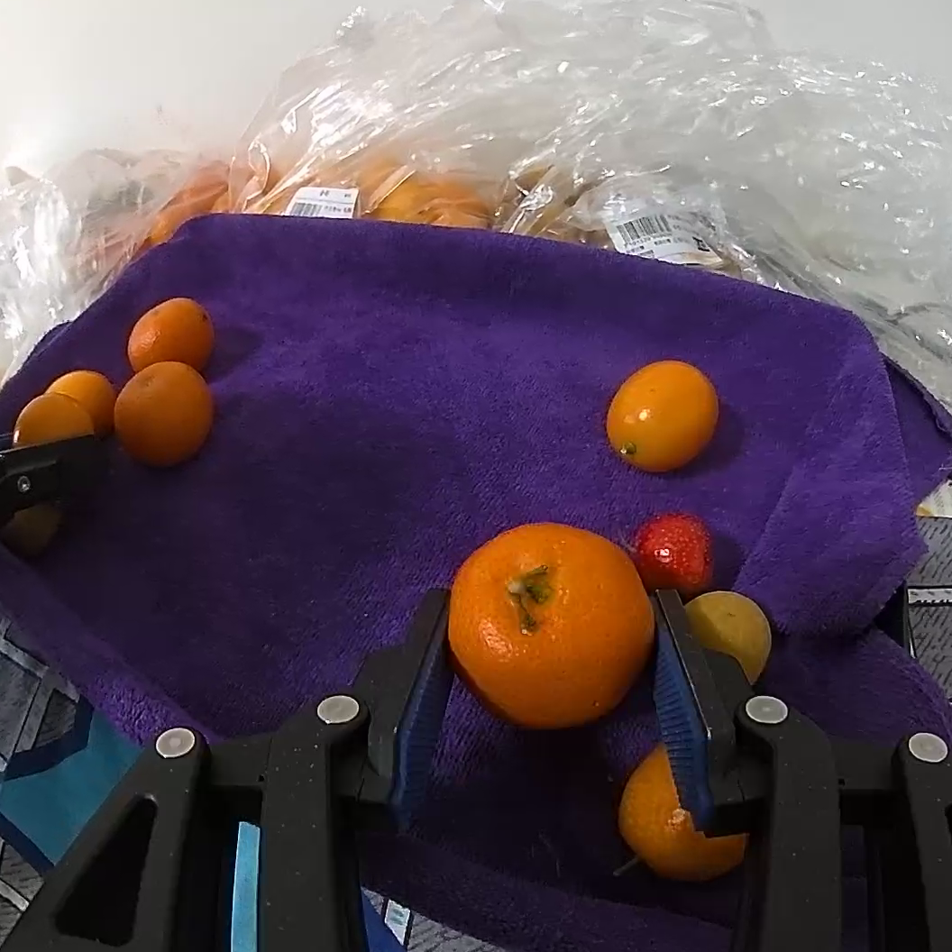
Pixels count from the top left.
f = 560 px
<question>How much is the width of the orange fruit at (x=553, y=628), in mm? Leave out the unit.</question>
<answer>38</answer>
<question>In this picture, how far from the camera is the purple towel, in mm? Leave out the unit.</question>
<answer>195</answer>
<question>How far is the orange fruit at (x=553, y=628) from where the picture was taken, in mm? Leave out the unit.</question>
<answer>93</answer>
